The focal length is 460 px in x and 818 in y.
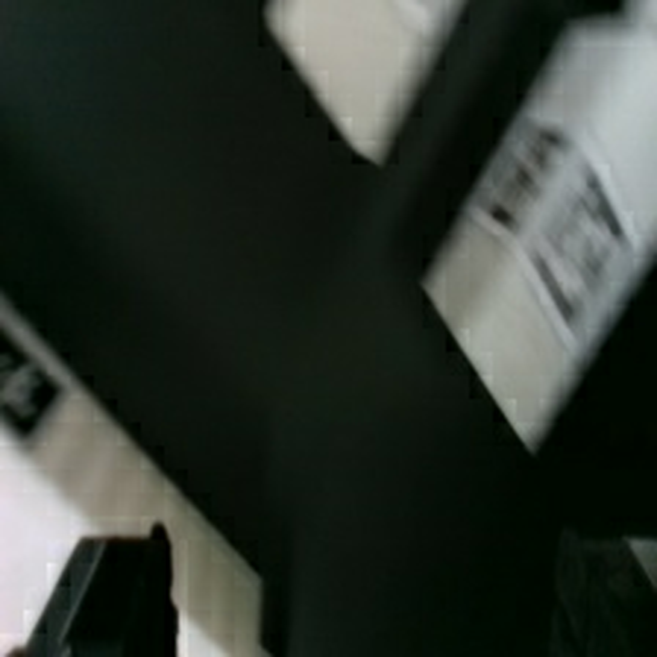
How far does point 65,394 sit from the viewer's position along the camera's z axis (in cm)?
14.2

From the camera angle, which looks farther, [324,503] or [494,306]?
[324,503]

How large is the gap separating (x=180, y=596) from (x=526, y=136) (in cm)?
13.7

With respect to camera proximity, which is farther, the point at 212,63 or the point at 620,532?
the point at 620,532

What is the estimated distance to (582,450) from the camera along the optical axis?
0.572 feet

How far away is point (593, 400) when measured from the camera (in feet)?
0.562

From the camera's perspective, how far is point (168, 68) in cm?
13.5

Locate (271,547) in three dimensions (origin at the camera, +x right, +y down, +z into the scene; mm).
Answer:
(-22, 45, 164)

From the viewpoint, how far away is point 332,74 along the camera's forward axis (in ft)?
0.416

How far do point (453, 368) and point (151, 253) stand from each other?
102 millimetres

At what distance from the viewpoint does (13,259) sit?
0.450ft

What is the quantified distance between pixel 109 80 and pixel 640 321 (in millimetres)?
182

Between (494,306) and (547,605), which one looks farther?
(547,605)

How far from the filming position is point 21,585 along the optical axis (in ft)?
0.465

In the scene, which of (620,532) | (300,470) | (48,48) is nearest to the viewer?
(48,48)

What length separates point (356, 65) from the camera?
12.4 cm

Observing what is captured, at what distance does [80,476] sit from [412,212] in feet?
0.367

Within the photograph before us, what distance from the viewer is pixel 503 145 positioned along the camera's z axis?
15.0 centimetres

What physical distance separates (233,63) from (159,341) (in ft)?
0.176

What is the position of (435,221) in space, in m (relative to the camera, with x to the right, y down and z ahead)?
(0.034, -0.019, 0.152)

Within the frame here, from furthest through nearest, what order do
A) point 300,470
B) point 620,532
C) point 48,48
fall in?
1. point 620,532
2. point 300,470
3. point 48,48

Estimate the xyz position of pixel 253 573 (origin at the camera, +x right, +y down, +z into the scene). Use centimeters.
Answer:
(-2.8, 5.0, 16.5)

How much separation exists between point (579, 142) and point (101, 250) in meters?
0.140
